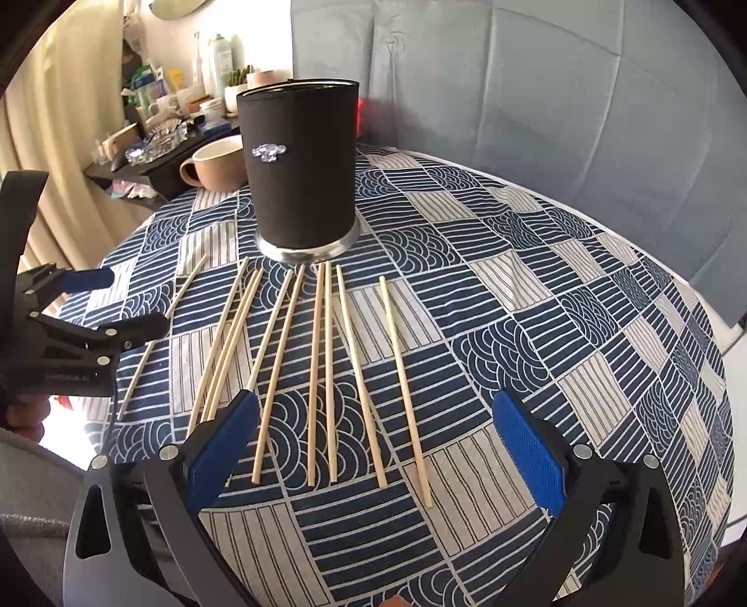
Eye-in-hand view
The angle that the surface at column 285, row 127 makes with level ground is 88°.
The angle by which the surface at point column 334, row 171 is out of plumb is 1°.
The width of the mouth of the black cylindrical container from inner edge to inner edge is 9.8 cm.
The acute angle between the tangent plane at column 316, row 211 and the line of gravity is 0°.
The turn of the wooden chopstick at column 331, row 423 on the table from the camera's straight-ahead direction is 9°.
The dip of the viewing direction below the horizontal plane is 50°.
